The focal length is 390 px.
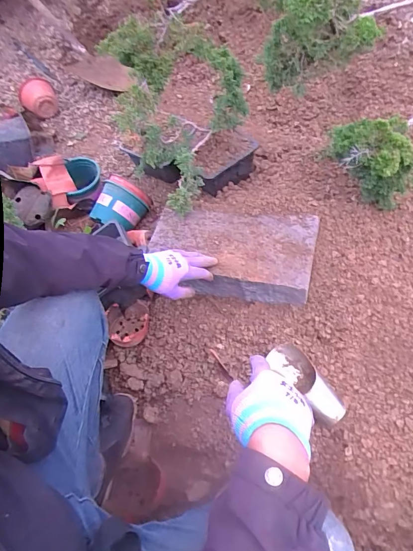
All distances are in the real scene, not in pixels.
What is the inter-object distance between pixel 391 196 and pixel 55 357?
75.2cm

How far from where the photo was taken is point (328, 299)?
77.2 cm

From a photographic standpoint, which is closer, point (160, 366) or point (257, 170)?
point (160, 366)

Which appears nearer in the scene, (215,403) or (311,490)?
(311,490)

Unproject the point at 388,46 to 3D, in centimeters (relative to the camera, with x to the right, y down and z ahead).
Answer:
(51.3, -64.6, 108.9)

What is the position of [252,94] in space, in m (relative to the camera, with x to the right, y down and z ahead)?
(0.152, -0.596, 1.278)

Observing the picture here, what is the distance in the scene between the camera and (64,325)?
56.3 centimetres

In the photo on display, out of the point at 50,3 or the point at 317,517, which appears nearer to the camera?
the point at 317,517

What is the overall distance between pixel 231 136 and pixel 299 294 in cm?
48.5

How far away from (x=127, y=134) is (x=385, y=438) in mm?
875

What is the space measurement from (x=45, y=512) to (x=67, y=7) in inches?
81.85

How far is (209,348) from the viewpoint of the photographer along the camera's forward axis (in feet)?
2.68

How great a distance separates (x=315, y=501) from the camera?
0.33 meters

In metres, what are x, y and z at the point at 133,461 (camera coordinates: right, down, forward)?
(-0.150, 0.382, 0.795)

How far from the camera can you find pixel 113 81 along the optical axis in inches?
56.18

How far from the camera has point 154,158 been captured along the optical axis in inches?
37.96

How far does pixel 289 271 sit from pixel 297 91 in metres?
0.74

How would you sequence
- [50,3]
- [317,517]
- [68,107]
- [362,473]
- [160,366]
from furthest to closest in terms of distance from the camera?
[50,3], [68,107], [160,366], [362,473], [317,517]

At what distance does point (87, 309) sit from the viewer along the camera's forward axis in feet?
1.95

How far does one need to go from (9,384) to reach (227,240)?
21.64 inches

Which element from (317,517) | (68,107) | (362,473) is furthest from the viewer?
(68,107)

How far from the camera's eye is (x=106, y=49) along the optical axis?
0.71m

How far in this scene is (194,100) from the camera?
52.66 inches
